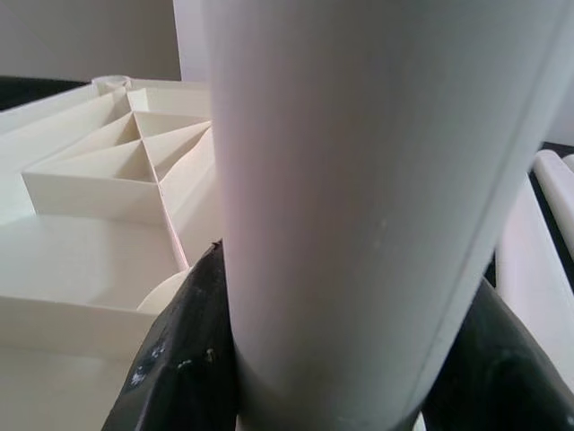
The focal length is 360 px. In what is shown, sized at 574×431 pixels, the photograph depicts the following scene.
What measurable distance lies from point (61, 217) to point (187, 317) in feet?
0.75

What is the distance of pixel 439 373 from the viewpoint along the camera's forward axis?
0.200 ft

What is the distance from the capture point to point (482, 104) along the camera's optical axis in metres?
0.05

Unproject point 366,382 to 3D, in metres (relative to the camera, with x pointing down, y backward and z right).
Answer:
(0.026, -0.056, 0.012)

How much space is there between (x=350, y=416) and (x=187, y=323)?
30 millimetres

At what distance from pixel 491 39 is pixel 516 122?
0.49 inches

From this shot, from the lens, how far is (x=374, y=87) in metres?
0.05

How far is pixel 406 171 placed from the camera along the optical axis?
52mm

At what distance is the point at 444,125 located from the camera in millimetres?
49

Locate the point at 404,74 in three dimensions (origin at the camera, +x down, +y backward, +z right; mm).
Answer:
(-18, -47, 15)

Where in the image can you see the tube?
[377,197]

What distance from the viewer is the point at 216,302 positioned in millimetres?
64

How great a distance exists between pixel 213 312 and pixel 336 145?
0.04 meters

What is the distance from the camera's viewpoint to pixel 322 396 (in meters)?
0.06

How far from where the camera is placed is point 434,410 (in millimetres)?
61
